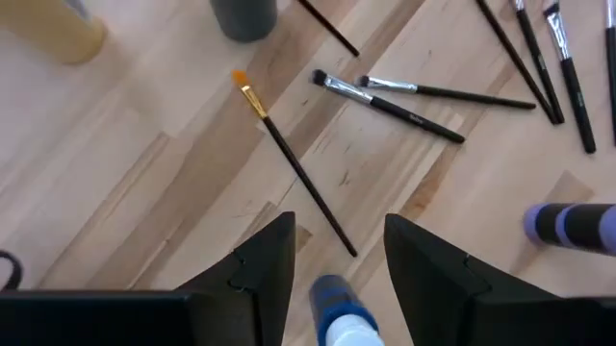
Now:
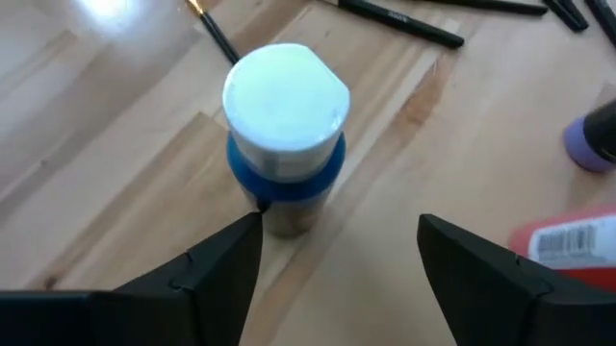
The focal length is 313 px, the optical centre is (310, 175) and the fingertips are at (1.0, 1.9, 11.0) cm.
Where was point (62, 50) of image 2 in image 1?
[161, 151]
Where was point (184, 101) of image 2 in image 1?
[257, 193]
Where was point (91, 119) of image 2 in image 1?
[193, 206]
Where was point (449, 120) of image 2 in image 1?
[445, 205]
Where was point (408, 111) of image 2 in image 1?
[416, 197]
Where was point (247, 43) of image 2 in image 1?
[299, 140]
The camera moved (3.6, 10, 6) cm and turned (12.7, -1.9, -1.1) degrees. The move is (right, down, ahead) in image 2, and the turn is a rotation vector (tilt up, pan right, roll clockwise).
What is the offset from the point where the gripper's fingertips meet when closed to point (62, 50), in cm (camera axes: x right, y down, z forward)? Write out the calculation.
In image 1: (161, 151)
Lens distortion: small
Corrected for the turn = (161, 151) rotated by (-12.7, 1.9, 1.1) degrees = (172, 218)
Disparity in y = 218 − 50 = 168 px
Pixels from centre = 218 − 175 = 43 px
Depth = (focal length × move down − pixels from centre × move ahead) / disparity = (313 × 10 − 43 × 6) / 168 = (3130 − 258) / 168 = 2872 / 168 = 17.1 cm
Right of the camera ≈ -13.7 cm
Down from the camera ≈ -7.0 cm
From the fingertips = (right, down, depth) − fingertips = (-13.7, -7.0, 17.1) − (1.0, 1.9, 11.0) = (-14.7, -8.9, 6.1) cm
If I closed now, would that point be between the fingertips? no
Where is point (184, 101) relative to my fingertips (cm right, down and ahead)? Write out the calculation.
In image 1: (257, 193)
Lens distortion: small
Corrected for the turn = (257, 193) rotated by (-12.7, 1.9, 1.1) degrees = (265, 263)
Disparity in y = 263 − 101 = 162 px
Pixels from centre = 263 − 175 = 88 px
Depth = (focal length × move down − pixels from centre × move ahead) / disparity = (313 × 10 − 88 × 6) / 162 = (3130 − 528) / 162 = 2602 / 162 = 16.1 cm
Right of the camera = (x − centre x) × depth / focal length = (184 − 310) × 16.1 / 313 = -6.5 cm
Down from the camera = (y − centre y) × depth / focal length = (101 − 175) × 16.1 / 313 = -3.8 cm
From the fingertips = (right, down, depth) − fingertips = (-6.5, -3.8, 16.1) − (1.0, 1.9, 11.0) = (-7.5, -5.7, 5.1) cm
If I closed now, would that point be between the fingertips? no
